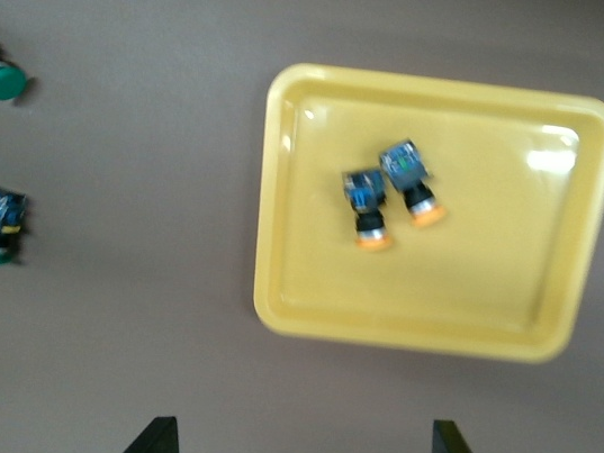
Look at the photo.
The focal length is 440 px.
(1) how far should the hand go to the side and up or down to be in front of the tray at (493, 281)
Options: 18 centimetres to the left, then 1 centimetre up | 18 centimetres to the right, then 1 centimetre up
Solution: 18 centimetres to the right, then 1 centimetre up
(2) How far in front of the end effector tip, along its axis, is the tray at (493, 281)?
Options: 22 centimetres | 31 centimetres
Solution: 31 centimetres
